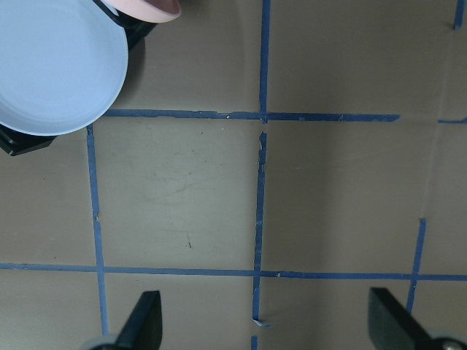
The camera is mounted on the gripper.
What's the left-right separation from the fingertips to the plate located at 63,57? Roughly is fine. 9 in left.
Robot self-check: advance 5 in in gripper direction; still short of the plate located at 63,57? (yes/no) Yes.
